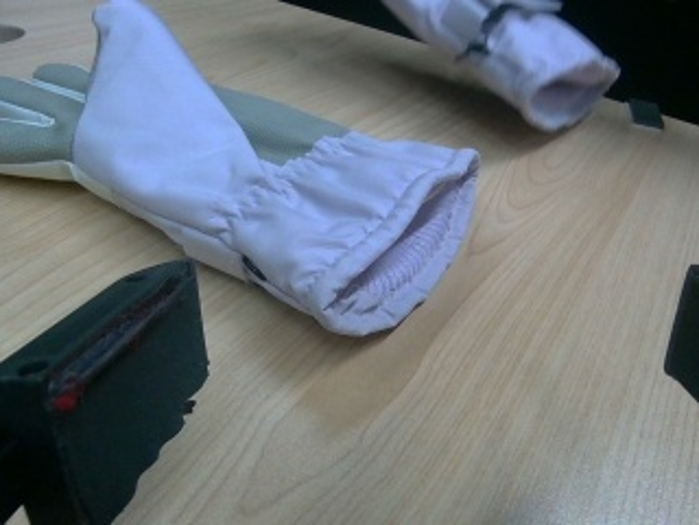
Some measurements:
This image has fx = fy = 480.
(1) What distance is there between point 5,68 and point 534,309, in cm? Roughly is fine. Digits only.
Solution: 35
(2) Point 413,322 vs point 180,77: is the first one nearer the camera?
Solution: Yep
(3) When you look at this picture and think about how far things are from the camera, which would you say is nearer, point 540,292 or point 5,68?
Solution: point 540,292
